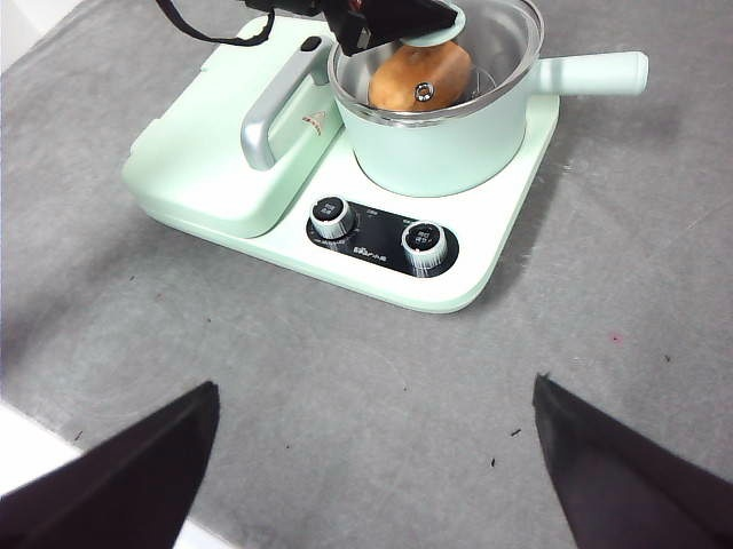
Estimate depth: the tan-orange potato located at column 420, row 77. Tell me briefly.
I'd estimate 387 mm.
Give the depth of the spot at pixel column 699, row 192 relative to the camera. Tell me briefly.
About 445 mm.
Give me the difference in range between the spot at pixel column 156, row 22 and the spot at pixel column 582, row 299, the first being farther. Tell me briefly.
The spot at pixel column 156, row 22 is 365 mm farther back.
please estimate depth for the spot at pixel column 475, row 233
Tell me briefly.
406 mm from the camera.
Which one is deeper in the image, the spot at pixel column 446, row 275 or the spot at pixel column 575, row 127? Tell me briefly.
That would be the spot at pixel column 575, row 127.
